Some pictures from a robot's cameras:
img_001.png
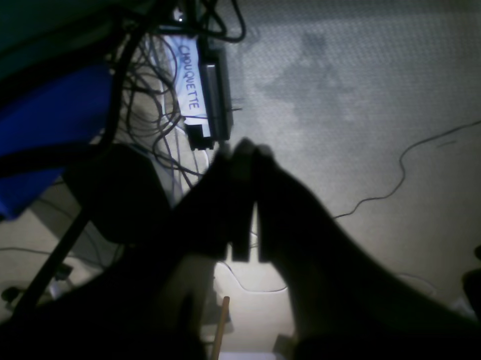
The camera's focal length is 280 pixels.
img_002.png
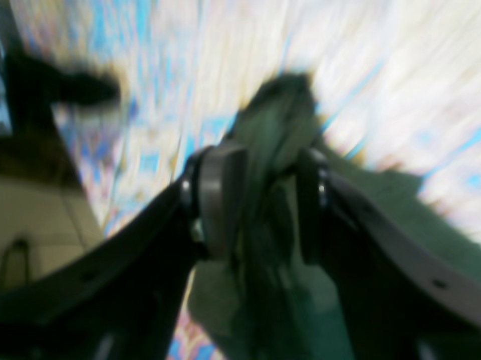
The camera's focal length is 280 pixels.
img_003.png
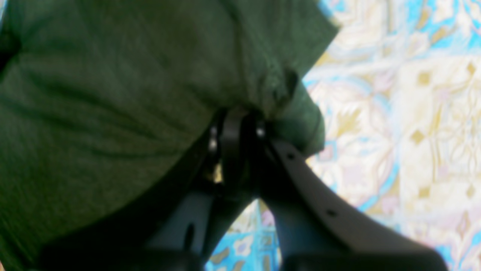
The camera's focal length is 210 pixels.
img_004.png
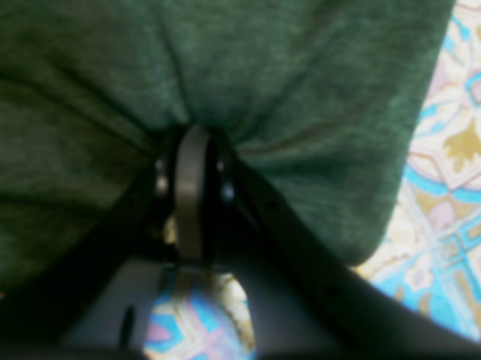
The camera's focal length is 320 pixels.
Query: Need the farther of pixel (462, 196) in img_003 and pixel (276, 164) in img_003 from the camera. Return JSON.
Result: {"answer": "pixel (462, 196) in img_003"}
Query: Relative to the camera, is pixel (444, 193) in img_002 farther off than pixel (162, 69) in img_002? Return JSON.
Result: {"answer": false}
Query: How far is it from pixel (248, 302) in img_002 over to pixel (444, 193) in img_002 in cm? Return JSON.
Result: {"answer_cm": 15.3}
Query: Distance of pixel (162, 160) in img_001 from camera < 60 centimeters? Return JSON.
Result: {"answer": false}
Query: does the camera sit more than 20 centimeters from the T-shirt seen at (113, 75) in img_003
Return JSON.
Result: {"answer": false}
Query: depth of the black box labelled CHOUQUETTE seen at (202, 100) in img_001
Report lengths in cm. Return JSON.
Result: {"answer_cm": 63.1}
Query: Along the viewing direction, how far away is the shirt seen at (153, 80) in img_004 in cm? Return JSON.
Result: {"answer_cm": 11.1}
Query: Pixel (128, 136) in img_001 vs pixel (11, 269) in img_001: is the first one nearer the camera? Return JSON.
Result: {"answer": true}
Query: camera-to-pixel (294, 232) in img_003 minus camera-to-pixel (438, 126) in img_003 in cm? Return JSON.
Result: {"answer_cm": -5.5}
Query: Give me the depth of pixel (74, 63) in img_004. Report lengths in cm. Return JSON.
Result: {"answer_cm": 11.2}
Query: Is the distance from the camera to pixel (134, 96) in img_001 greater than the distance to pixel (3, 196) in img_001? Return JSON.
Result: {"answer": true}
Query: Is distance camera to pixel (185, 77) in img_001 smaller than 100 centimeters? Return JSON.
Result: {"answer": true}
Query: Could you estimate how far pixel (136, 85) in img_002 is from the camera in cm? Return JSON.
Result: {"answer_cm": 32.0}
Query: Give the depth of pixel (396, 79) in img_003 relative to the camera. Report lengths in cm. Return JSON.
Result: {"answer_cm": 12.3}
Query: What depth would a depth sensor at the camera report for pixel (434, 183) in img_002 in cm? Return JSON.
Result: {"answer_cm": 17.5}
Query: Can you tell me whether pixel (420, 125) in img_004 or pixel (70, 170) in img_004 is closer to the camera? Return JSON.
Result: {"answer": "pixel (70, 170) in img_004"}
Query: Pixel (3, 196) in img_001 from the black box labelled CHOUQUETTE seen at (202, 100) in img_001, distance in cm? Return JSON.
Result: {"answer_cm": 53.6}
